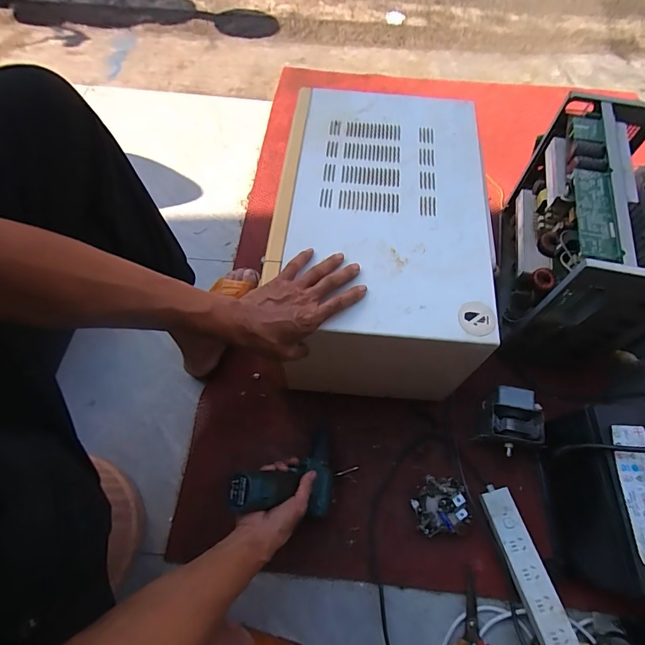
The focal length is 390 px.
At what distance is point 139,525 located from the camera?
668 millimetres

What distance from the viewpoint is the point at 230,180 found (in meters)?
1.07

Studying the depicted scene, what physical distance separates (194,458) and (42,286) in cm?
49.4

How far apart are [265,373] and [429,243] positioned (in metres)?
0.41

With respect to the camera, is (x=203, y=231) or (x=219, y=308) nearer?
(x=219, y=308)

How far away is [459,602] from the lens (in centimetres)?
62.9

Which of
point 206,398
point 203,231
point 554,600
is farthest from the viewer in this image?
point 203,231

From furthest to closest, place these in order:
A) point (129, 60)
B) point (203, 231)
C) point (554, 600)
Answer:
point (129, 60) → point (203, 231) → point (554, 600)

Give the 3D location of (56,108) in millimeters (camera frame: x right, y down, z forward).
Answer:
(-320, -258, 496)

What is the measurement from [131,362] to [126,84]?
3.103 ft

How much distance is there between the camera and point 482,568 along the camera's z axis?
64.4 centimetres

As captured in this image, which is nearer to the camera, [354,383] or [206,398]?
[354,383]

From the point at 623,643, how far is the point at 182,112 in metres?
1.56

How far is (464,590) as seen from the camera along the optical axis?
0.64 meters

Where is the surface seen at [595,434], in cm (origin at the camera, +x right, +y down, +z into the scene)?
(41.9, 17.2, 56.6)

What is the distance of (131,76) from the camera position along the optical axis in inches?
49.71

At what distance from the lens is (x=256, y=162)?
1097 millimetres

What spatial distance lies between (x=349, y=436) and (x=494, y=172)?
88.5 centimetres

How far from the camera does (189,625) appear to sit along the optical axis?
37.5 centimetres

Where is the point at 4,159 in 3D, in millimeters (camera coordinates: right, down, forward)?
(-400, -205, 521)

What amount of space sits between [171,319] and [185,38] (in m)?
1.45

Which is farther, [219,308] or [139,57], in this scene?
[139,57]

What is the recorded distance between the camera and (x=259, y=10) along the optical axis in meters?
1.52
